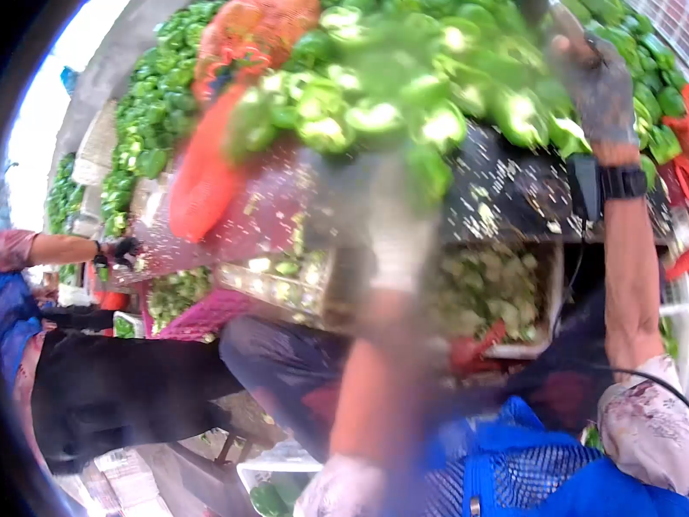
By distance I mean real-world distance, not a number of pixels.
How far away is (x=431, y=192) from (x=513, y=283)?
300 mm

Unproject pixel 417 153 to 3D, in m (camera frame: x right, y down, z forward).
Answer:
(0.088, -0.134, 0.307)

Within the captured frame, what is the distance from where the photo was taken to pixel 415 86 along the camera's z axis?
34.4 cm

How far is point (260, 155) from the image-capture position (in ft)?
1.648

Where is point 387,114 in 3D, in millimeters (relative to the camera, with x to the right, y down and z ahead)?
(60, -231, 378)

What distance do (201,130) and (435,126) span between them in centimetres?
50.4

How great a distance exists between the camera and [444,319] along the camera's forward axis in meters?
0.478

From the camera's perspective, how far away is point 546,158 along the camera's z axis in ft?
1.025

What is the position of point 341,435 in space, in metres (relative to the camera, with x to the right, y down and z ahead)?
(-0.012, 0.197, 0.250)

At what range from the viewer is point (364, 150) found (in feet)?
1.423

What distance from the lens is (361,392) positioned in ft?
0.904

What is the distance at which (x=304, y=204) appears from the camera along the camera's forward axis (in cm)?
45.1

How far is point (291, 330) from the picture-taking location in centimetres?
41.9

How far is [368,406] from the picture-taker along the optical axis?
0.854ft
